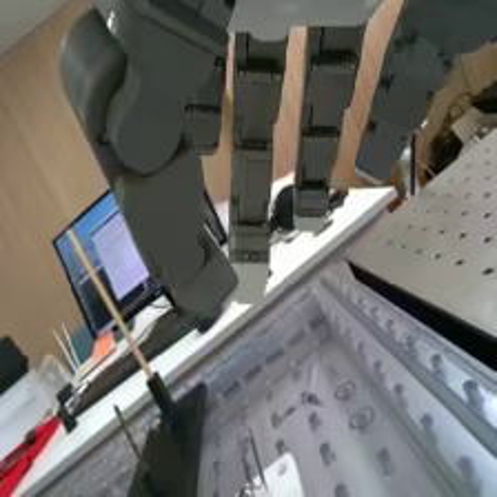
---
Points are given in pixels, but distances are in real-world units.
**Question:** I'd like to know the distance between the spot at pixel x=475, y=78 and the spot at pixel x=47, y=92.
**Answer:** Just about 3.912 m.

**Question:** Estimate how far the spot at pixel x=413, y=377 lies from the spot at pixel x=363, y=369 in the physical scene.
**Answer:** It comes to 0.036 m.

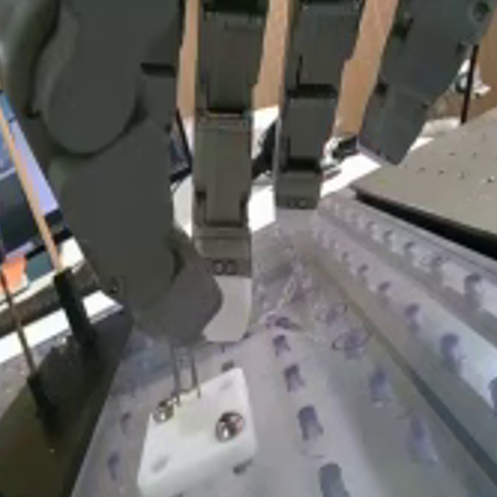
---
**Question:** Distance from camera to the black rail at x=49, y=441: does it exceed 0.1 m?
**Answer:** Yep.

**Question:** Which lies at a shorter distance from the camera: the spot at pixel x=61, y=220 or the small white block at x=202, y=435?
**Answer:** Looks like the small white block at x=202, y=435.

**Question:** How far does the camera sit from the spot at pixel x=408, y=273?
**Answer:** It's about 0.190 m away.

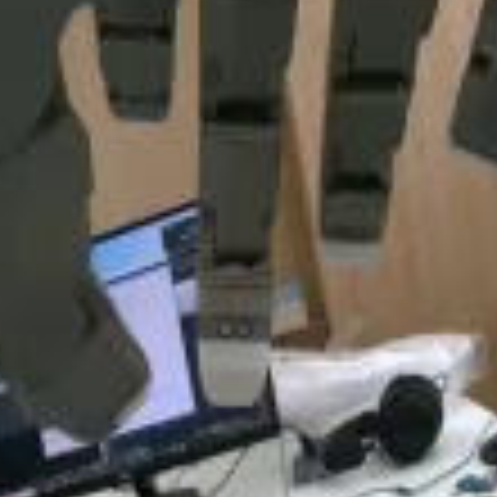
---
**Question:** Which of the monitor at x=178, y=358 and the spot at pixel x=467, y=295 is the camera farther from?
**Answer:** I think the spot at pixel x=467, y=295.

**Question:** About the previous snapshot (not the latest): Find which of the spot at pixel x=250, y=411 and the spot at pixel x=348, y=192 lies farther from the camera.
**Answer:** The spot at pixel x=348, y=192 is further away.

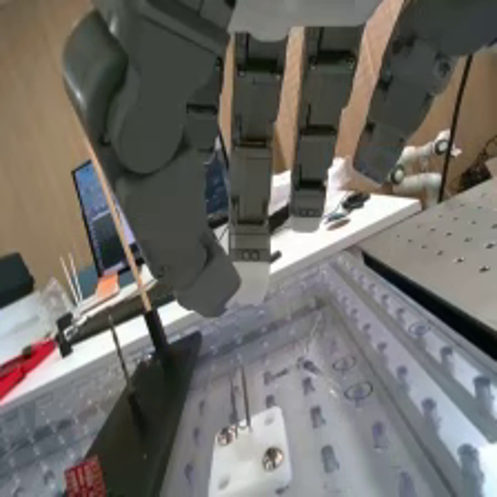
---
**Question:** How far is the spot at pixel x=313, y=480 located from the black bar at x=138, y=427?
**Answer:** Approximately 0.136 m.

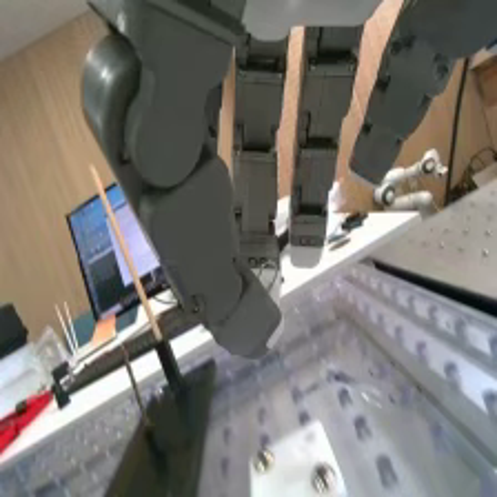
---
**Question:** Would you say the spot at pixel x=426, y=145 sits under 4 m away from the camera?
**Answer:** Yep.

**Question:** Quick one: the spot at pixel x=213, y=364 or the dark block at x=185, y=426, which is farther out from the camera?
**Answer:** The more distant is the spot at pixel x=213, y=364.

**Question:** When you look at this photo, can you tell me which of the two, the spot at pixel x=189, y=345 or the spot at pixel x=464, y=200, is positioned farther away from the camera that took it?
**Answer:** It's the spot at pixel x=189, y=345.

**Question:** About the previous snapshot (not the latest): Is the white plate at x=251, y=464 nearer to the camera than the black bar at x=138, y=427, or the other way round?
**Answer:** The white plate, I think.

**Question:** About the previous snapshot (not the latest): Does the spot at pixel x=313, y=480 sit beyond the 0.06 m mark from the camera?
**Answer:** Yep.

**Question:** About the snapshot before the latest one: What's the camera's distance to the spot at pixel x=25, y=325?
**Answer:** The depth is 1.188 m.

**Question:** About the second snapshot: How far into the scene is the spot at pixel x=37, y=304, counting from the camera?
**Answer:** Roughly 0.841 m from the viewpoint.

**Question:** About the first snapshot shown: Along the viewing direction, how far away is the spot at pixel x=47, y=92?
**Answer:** It's roughly 2.589 m from the lens.

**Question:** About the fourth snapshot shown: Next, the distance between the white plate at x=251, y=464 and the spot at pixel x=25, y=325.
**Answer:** Approximately 1.381 m.

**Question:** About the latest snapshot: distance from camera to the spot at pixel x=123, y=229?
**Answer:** It's roughly 1.027 m from the lens.

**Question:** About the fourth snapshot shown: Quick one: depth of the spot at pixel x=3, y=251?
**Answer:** Estimated at 2.822 m.

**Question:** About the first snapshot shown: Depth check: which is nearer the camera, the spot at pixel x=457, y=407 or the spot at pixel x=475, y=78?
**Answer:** That would be the spot at pixel x=457, y=407.

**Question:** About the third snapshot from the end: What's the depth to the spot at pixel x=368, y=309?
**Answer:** Maybe 2.608 m.

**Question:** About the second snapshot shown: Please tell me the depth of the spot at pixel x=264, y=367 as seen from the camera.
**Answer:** The depth is 0.174 m.

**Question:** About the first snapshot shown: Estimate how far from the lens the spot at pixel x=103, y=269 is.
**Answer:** Estimated at 1.039 m.

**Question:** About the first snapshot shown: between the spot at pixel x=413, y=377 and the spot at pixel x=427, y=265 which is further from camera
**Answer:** The spot at pixel x=427, y=265 is the farther one.

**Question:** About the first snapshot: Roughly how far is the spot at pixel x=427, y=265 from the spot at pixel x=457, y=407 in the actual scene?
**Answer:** Around 0.125 m.

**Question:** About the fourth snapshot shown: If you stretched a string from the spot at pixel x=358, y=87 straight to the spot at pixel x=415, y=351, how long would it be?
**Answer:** My estimate is 2.603 m.

